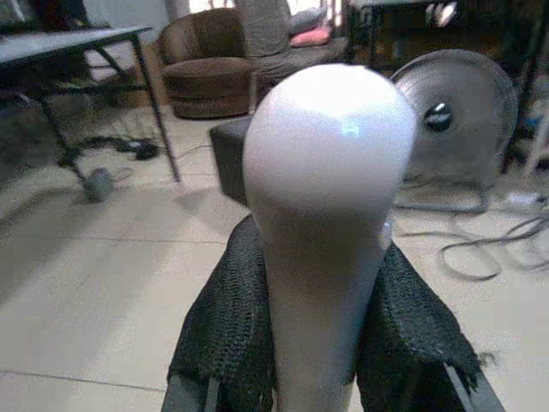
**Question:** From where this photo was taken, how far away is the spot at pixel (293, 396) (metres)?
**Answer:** 0.077 metres

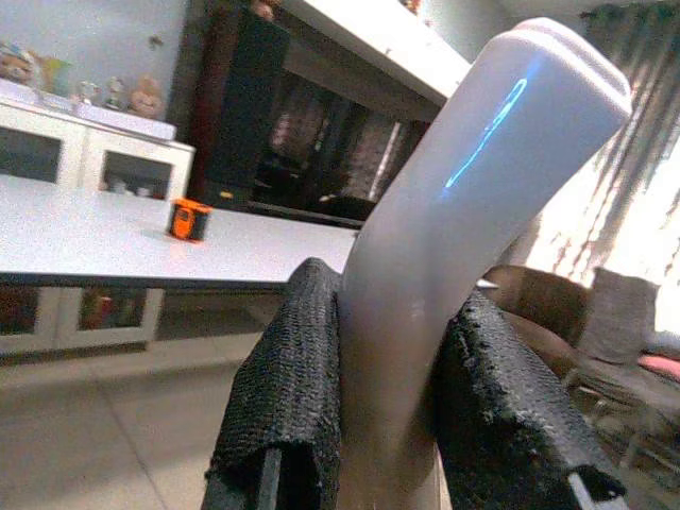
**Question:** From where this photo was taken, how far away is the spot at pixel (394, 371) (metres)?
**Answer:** 0.074 metres

